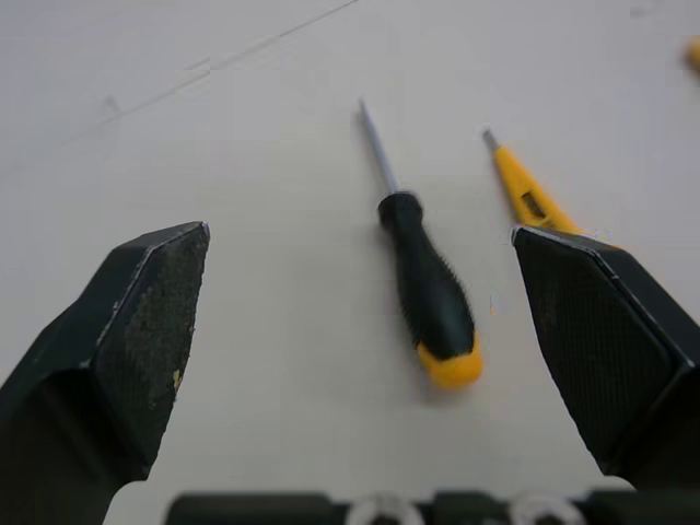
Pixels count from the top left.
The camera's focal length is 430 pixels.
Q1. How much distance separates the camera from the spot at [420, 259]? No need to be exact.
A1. 18 cm

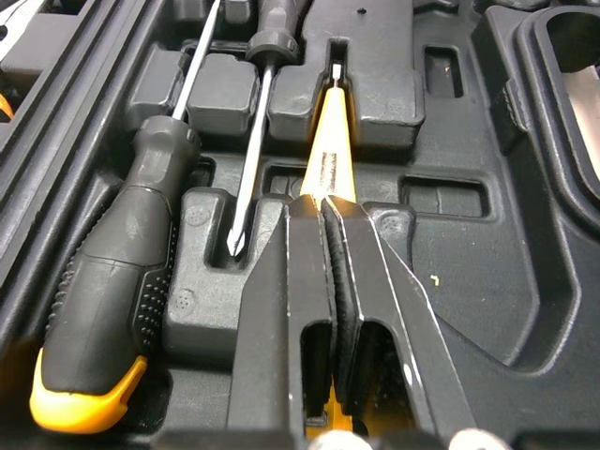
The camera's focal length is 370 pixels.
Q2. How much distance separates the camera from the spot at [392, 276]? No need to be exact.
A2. 7 cm

